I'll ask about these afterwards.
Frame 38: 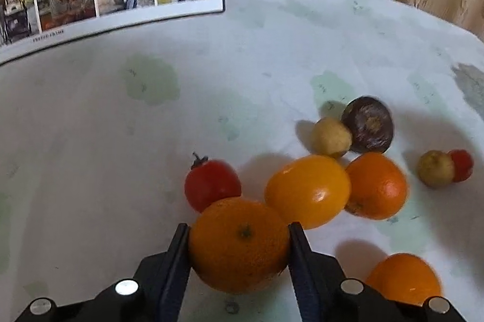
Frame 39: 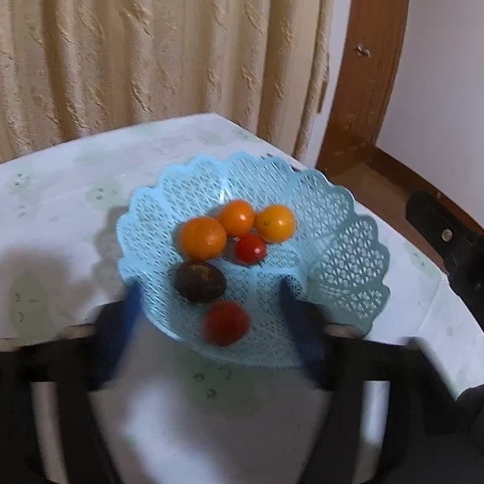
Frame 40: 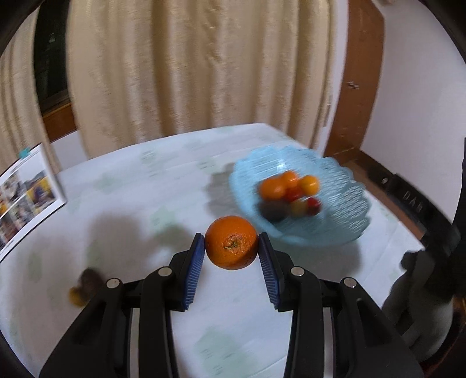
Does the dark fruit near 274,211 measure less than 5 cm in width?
yes
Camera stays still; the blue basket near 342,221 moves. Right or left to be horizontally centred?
left
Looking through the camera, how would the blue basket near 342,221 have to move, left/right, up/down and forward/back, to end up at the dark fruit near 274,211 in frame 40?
left 11.5 cm, up 1.8 cm, forward 0.1 cm
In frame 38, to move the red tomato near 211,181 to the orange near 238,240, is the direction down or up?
down
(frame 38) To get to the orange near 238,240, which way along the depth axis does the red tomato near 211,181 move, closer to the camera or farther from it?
closer
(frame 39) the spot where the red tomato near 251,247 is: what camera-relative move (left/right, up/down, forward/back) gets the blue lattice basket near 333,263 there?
left 7.9 cm, up 1.7 cm, back 0.3 cm
